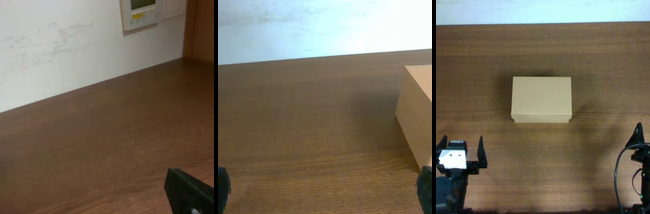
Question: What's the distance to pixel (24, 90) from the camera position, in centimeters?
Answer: Estimated at 57.7 centimetres.

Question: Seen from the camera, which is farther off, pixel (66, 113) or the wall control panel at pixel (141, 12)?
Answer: the wall control panel at pixel (141, 12)

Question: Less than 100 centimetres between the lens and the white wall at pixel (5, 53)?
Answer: yep

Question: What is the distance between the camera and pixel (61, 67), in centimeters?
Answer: The depth is 59.6 centimetres.

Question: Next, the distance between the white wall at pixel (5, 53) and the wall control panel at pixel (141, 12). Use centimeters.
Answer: Somewhere around 43.2 centimetres.

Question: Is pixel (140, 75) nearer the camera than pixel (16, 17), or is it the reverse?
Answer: Should be pixel (16, 17).

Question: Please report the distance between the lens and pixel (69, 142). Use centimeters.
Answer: Pixel (69, 142) sits about 40.1 centimetres away.

